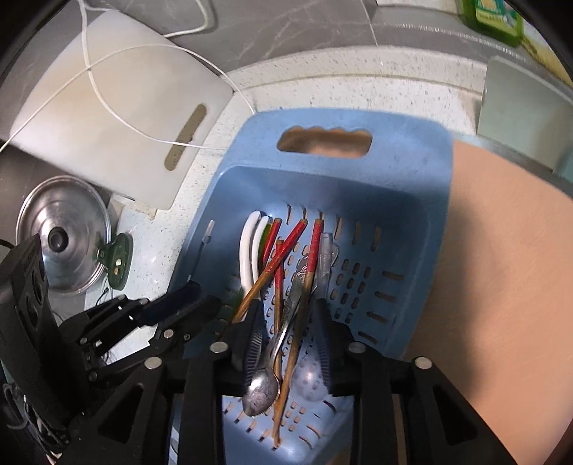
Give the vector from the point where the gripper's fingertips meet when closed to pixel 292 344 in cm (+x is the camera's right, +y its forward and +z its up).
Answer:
(0.4, 4.3, -4.5)

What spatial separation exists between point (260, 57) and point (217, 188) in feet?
0.917

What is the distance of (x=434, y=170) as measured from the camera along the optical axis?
0.101m

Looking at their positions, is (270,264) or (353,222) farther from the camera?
(270,264)

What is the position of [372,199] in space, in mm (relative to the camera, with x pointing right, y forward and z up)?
(55, 132, 30)

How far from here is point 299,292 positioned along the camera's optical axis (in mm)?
179

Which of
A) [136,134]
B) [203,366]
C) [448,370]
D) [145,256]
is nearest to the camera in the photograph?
[203,366]

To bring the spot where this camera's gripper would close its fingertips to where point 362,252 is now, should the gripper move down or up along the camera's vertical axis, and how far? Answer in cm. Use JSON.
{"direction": "up", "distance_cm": 3.2}

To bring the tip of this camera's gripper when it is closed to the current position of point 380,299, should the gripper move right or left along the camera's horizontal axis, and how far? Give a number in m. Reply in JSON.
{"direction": "right", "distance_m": 0.066}

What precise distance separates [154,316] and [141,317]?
0.010 metres

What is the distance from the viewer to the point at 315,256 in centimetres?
17.9

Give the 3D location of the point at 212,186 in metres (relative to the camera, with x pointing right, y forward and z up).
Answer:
(-0.065, 0.178, 0.052)

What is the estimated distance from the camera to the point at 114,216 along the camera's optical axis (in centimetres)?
44.3

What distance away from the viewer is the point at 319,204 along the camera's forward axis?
17.7 centimetres

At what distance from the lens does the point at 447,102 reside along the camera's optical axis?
17.1 cm

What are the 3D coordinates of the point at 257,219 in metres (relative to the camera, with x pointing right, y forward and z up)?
(-0.028, 0.208, 0.025)

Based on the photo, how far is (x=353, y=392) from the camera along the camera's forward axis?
65mm

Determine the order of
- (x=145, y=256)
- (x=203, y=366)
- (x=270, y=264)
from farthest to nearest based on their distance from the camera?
(x=145, y=256) > (x=270, y=264) > (x=203, y=366)

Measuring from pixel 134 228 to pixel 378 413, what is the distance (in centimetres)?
50.8

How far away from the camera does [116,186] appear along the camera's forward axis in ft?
0.831

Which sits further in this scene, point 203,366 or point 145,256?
point 145,256

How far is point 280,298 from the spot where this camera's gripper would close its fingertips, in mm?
59

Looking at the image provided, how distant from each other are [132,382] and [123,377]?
3.8cm

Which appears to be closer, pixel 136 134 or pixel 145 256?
pixel 136 134

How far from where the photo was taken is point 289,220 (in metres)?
0.204

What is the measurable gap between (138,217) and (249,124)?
0.366m
